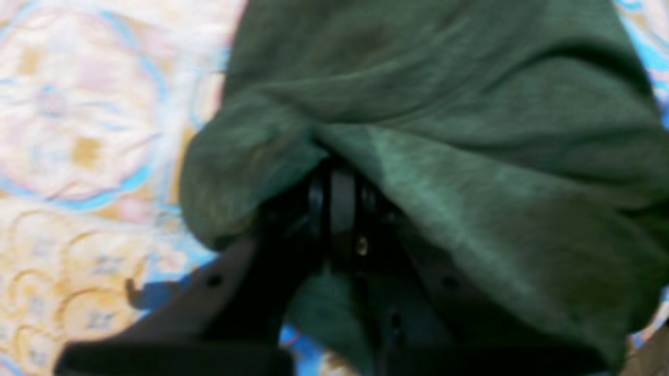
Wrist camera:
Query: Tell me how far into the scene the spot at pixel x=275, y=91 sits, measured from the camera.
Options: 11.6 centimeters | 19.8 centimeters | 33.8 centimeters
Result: 11.6 centimeters
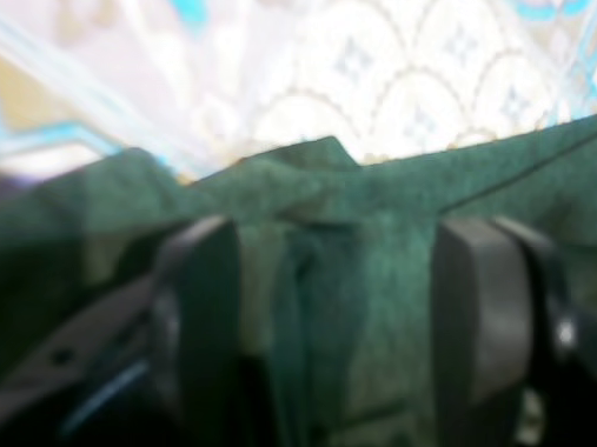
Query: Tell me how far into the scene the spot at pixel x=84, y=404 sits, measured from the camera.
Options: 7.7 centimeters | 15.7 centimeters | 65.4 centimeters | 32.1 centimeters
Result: 7.7 centimeters
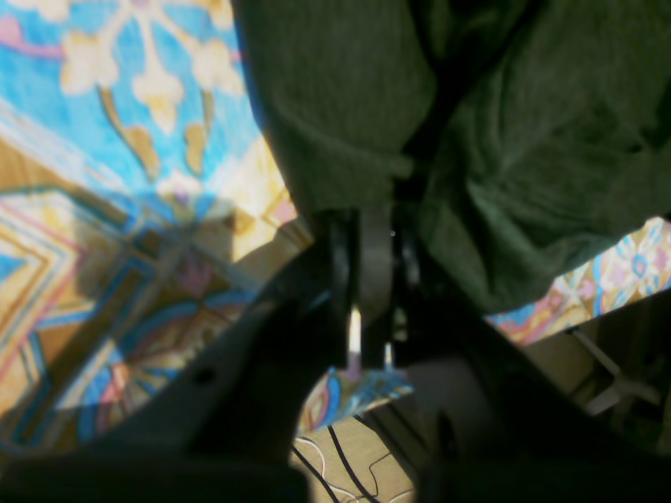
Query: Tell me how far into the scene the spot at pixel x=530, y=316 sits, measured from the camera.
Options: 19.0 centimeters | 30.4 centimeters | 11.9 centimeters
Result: 19.0 centimeters
